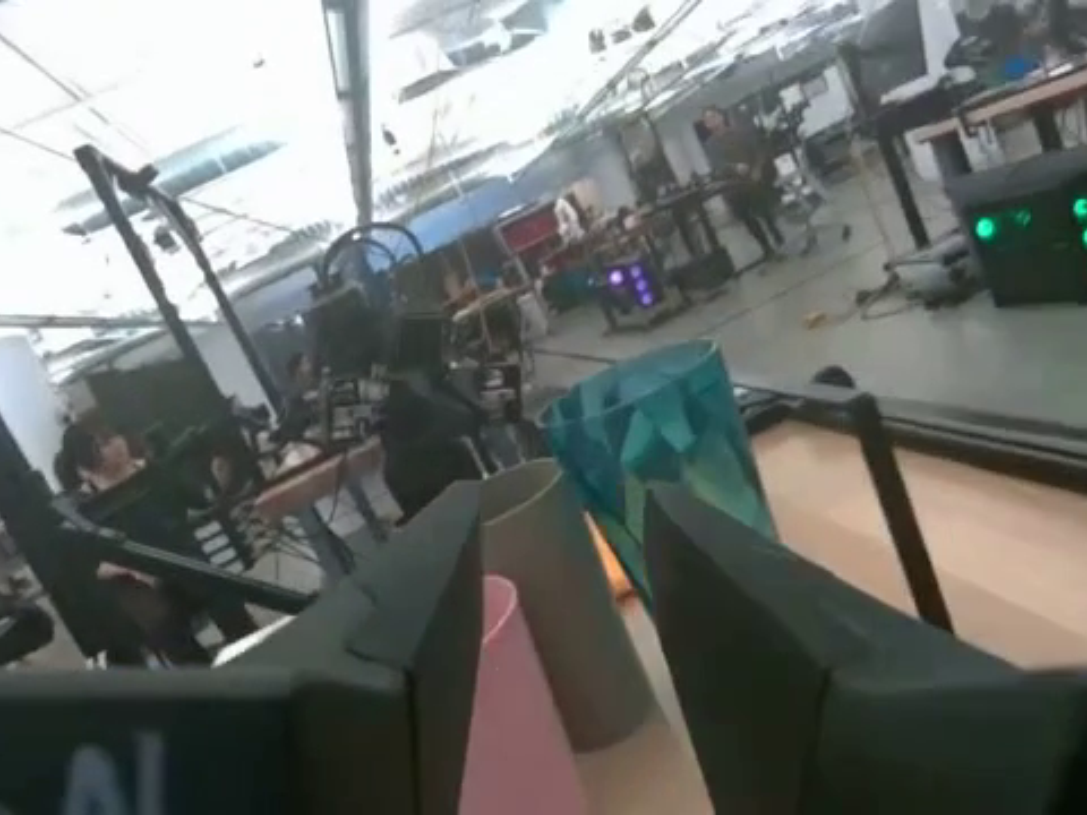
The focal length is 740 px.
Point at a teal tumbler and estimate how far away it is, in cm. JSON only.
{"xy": [642, 429], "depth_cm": 30.1}
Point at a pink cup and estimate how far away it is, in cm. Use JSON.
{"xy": [521, 773], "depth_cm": 28.6}
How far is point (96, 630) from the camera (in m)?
0.71
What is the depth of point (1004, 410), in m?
2.43
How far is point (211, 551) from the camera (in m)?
2.11
